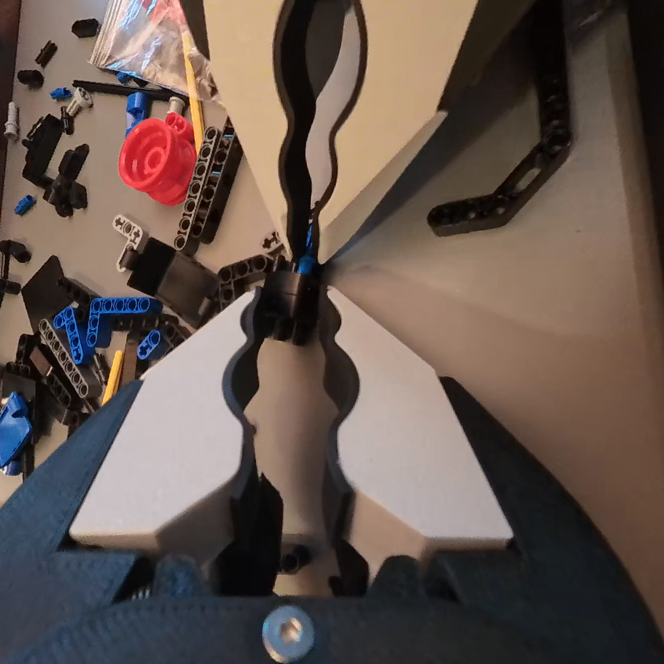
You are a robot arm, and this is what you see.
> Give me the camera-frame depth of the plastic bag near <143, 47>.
200 millimeters
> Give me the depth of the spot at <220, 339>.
105 millimeters
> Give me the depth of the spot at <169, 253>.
181 millimeters
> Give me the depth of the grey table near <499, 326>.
132 millimeters
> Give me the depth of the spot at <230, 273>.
168 millimeters
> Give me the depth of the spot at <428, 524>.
66 millimeters
